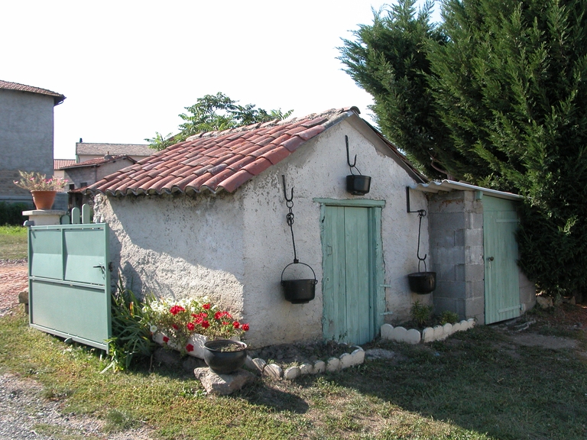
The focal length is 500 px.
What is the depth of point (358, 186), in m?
6.676
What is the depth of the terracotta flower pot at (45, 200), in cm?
741.8
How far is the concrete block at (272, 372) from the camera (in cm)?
521.1
